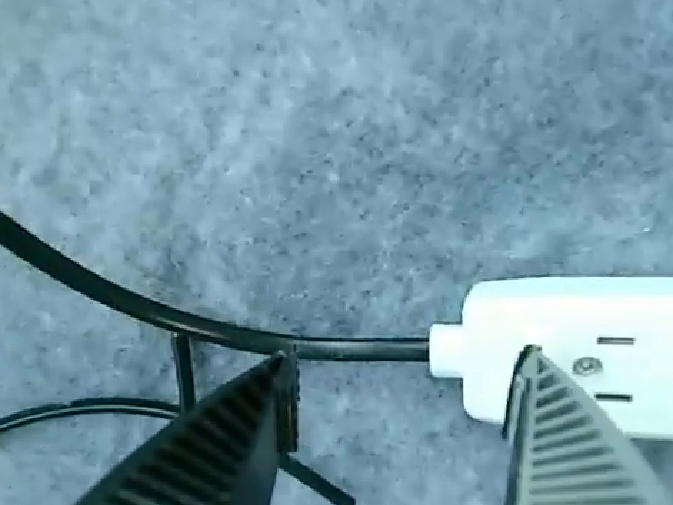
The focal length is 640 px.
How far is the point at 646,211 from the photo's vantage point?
5.46 inches

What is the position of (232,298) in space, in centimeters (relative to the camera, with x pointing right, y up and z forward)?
(-2.5, -1.1, 15.5)

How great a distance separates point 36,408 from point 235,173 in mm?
84

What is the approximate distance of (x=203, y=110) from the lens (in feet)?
0.477

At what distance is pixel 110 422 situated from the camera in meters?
0.168

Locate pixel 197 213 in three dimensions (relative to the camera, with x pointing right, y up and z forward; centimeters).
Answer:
(-3.2, 0.9, 15.1)

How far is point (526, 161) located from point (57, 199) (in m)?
0.108

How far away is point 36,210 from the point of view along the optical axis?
15.6 cm

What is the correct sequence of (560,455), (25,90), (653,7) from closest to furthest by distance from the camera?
(560,455) → (653,7) → (25,90)

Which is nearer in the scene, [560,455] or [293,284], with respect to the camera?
[560,455]

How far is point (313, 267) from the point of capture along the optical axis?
151mm

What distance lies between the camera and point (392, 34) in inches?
5.38

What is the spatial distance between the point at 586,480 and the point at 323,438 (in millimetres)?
83

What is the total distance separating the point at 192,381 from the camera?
161 millimetres

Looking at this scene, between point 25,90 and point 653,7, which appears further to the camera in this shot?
point 25,90

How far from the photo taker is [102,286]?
0.502 ft

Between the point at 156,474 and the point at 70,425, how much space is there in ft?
0.298

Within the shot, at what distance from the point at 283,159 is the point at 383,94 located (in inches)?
1.02

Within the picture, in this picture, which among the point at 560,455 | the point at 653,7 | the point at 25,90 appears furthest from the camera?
the point at 25,90

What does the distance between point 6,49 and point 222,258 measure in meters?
0.067

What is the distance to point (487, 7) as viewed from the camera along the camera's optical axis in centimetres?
13.3

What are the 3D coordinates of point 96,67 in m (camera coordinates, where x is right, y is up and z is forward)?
(-0.054, 0.041, 0.146)
